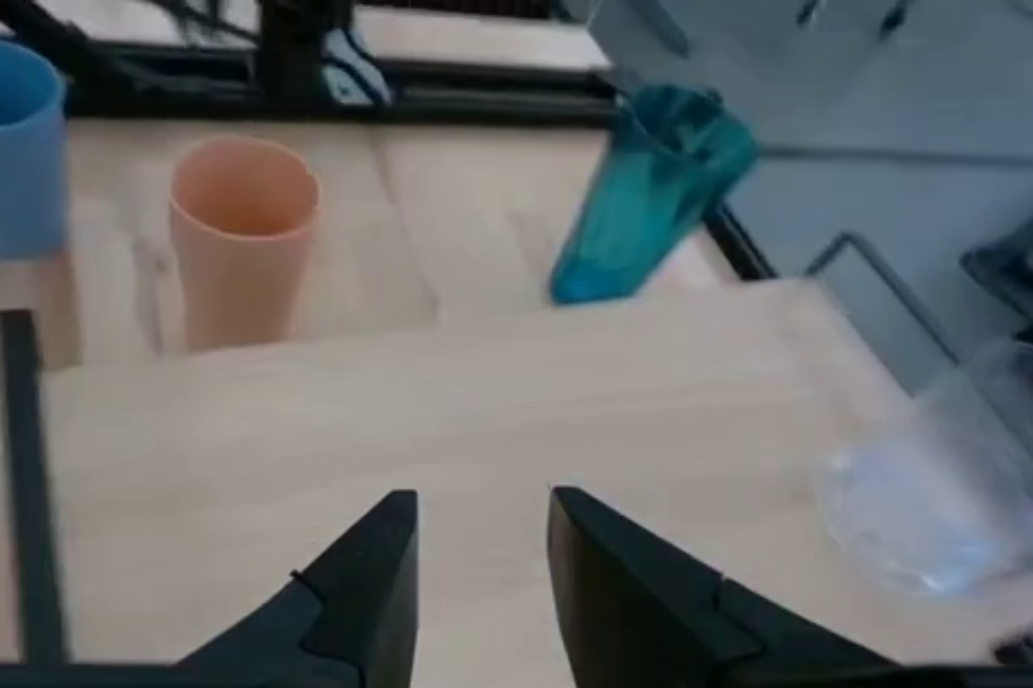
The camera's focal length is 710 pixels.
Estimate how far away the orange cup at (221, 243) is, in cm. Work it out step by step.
Real span ≈ 6.9 cm
Endpoints: (173, 243), (311, 243)
Span in the image = 311 − 173 = 138 px
Distance = focal length × real span / span in the image = 710 × 6.9 / 138 = 35.5 cm
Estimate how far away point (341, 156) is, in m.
0.578
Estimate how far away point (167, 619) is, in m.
0.213
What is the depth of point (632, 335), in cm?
33.4
